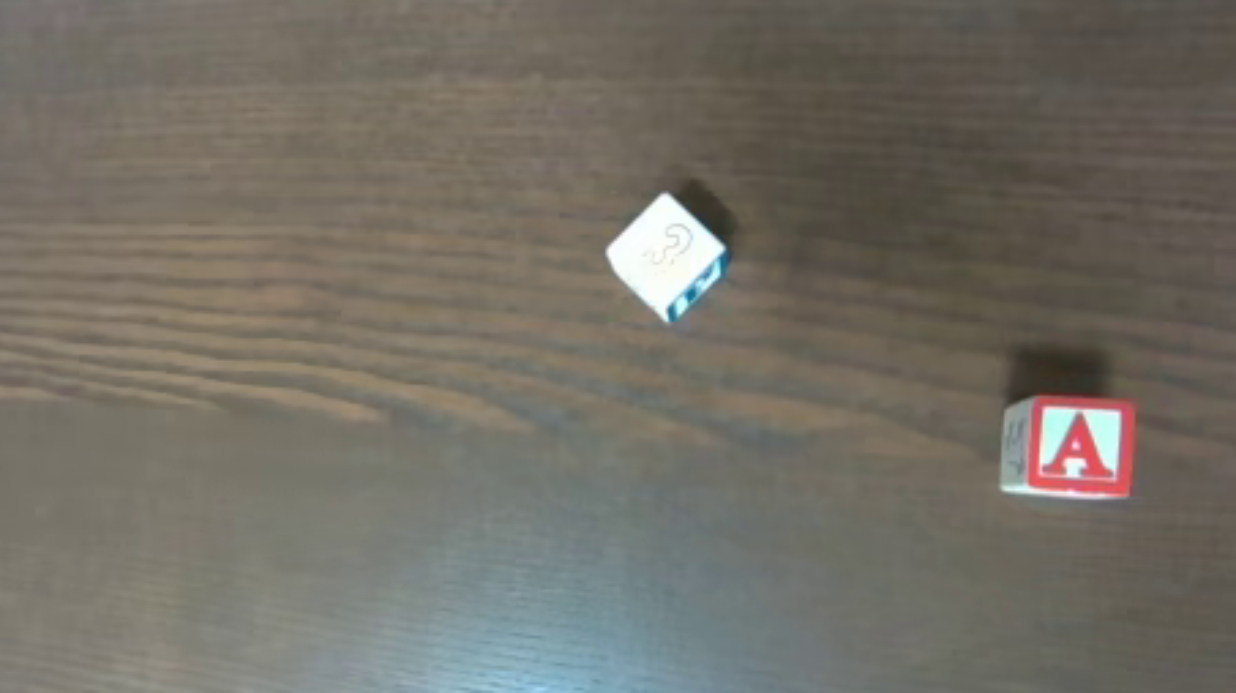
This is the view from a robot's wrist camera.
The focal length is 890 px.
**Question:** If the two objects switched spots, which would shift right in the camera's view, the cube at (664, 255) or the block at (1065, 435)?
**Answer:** The cube

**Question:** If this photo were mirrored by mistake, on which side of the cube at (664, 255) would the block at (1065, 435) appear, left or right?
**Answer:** Left

